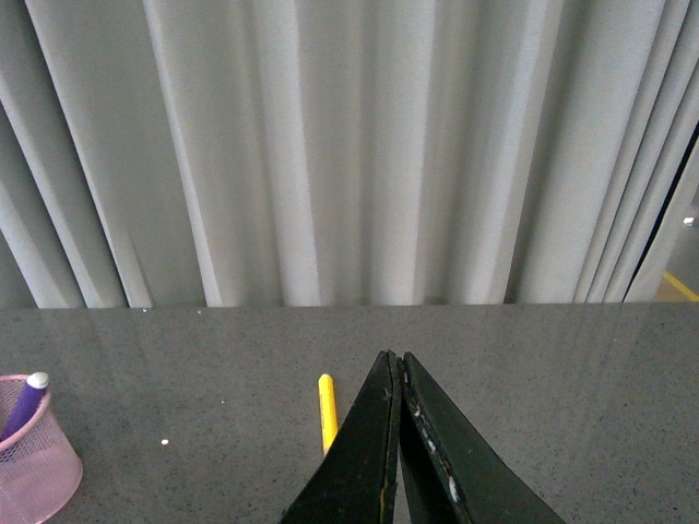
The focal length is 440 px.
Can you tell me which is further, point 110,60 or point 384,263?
point 384,263

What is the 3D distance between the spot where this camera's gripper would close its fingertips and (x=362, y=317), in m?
0.521

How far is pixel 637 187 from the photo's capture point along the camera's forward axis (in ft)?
1.758

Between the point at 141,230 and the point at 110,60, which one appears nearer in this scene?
the point at 110,60

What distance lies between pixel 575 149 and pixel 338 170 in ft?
0.967

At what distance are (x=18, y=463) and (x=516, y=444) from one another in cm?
42.6

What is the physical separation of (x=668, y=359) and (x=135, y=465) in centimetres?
61.0

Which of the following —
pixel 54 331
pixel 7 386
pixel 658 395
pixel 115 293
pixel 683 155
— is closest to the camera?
pixel 7 386

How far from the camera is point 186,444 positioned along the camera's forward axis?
428 millimetres

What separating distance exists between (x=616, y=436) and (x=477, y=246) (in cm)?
28.2

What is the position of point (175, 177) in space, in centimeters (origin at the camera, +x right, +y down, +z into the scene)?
(-24.1, -12.4, 59.7)

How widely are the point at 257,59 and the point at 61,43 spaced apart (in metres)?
0.202

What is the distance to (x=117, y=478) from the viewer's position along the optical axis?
15.62 inches

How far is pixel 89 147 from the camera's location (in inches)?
19.85

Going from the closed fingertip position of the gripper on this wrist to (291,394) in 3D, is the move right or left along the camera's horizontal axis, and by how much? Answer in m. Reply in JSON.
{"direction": "left", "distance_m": 0.074}

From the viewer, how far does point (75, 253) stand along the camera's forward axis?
58.4 cm

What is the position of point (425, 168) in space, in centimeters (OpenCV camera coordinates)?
(9.1, -12.0, 53.0)

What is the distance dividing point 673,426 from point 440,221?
357mm

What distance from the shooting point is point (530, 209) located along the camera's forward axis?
61.2cm

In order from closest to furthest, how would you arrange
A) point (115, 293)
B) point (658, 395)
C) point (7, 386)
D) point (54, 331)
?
point (7, 386) < point (658, 395) < point (54, 331) < point (115, 293)

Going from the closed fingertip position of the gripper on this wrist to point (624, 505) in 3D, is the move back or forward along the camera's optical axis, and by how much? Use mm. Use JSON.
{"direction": "forward", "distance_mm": 267}

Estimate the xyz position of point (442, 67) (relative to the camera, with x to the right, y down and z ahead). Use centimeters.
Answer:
(10.4, -22.5, 48.5)

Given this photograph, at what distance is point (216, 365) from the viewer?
533 mm

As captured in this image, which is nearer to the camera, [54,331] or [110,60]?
[110,60]

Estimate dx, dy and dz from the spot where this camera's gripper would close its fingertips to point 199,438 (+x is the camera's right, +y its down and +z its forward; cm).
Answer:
(-16.0, 15.0, 33.5)

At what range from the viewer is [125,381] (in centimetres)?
51.0

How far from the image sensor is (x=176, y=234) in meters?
0.642
